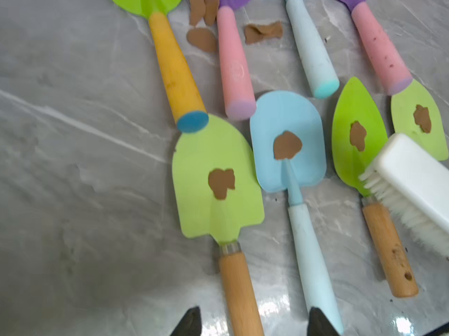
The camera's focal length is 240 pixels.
Operator: In the photo, does the blue trowel at column 285, row 114 lie right or left of the light-green trowel at column 202, row 208?
Robot: Right
Operator: The pointed green trowel at column 347, row 103: which way does the light-green trowel at column 202, row 208 have to move to get there, right or left?
Robot: Right
Operator: To drag the light-green trowel at column 202, row 208 across to the pointed green trowel at column 347, row 103, does it go up or down in the image?
Robot: Up
Operator: Does the blue trowel at column 285, row 114 need to move down or up in the image so that it reaches the light-green trowel at column 202, row 208?
Robot: Down
